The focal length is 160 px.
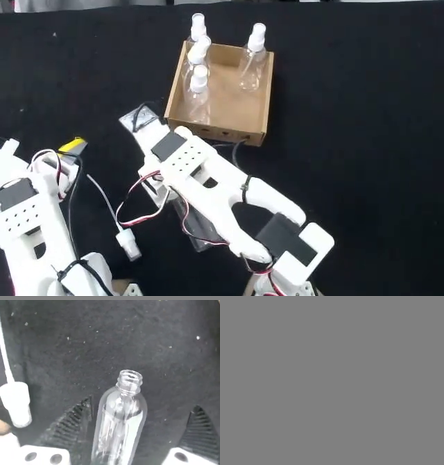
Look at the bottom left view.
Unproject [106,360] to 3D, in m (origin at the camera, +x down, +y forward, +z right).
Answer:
(-0.018, 0.138, -0.002)

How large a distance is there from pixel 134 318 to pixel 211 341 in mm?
65

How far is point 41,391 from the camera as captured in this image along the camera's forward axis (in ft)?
0.511

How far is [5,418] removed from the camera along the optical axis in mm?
174

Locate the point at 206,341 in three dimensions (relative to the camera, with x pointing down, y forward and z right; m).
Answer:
(-0.031, 0.126, 0.079)

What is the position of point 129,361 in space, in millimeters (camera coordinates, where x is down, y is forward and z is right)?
(-17, 137, 19)

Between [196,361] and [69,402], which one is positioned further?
[69,402]

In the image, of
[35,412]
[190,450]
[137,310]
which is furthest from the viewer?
[35,412]

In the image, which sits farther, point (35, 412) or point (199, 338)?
point (35, 412)

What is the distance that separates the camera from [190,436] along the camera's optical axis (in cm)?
9.0

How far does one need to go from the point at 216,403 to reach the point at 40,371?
0.168 m

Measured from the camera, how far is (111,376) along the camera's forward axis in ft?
0.471

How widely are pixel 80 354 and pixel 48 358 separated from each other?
1.15 inches

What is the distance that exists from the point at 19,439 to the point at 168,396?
17.5 centimetres

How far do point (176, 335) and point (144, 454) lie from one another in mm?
133

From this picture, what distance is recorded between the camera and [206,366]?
134mm

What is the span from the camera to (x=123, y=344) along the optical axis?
0.431 feet

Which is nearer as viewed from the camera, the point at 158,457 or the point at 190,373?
the point at 190,373

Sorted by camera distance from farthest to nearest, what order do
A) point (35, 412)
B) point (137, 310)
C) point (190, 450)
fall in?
1. point (35, 412)
2. point (137, 310)
3. point (190, 450)

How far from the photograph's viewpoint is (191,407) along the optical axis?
5.94 inches

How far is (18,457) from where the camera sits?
71 mm

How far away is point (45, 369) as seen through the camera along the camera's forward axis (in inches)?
5.73

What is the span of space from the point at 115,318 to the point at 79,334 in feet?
0.106
